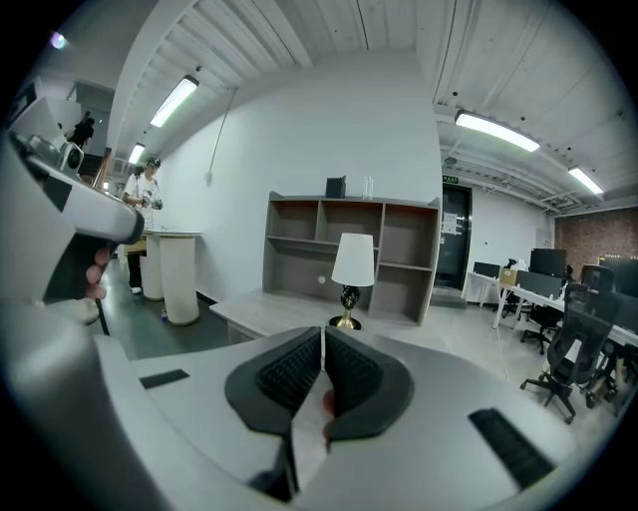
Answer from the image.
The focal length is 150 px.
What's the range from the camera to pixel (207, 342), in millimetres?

831 millimetres

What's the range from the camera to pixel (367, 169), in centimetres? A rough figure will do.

77 centimetres

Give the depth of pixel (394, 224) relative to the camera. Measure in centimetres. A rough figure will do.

74 centimetres

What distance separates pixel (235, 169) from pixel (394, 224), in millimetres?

1318 millimetres

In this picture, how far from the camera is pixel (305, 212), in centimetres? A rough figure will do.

88 centimetres

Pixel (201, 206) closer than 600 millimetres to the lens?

no

